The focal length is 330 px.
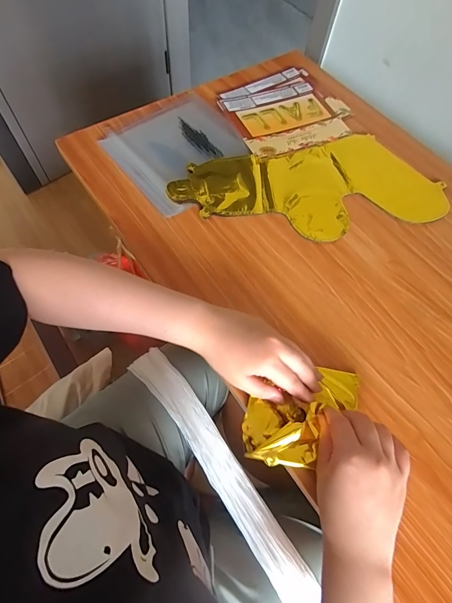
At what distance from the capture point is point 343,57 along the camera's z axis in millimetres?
846

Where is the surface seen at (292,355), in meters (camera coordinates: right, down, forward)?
(0.073, 0.060, 0.355)

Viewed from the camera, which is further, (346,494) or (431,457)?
(431,457)

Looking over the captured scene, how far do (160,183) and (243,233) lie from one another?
0.155 meters

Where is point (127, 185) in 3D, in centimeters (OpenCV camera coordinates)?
(-15.5, -18.3, 51.8)

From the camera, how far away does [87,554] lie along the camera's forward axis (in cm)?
22.8

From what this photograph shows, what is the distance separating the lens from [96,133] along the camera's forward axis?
564 millimetres

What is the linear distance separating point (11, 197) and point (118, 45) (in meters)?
0.817

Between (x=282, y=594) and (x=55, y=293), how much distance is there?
508 mm

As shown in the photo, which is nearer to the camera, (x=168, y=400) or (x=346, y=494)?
(x=346, y=494)

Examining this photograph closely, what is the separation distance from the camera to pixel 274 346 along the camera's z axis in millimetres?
347

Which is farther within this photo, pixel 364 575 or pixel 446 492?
pixel 446 492

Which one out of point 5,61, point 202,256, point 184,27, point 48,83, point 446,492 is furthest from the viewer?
point 184,27

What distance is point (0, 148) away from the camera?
4.621ft

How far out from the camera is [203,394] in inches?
24.00

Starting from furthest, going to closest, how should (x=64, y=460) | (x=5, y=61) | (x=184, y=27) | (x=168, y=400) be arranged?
(x=184, y=27)
(x=5, y=61)
(x=168, y=400)
(x=64, y=460)

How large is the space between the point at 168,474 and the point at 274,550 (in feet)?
0.615

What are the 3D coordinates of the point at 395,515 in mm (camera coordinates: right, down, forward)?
(151, 190, 287)

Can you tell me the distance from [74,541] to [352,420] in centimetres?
26.6

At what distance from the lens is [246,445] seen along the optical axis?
1.157 ft

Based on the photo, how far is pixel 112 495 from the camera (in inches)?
10.95

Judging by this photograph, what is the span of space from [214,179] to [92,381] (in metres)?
0.469

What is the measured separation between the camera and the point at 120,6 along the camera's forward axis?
4.147 feet
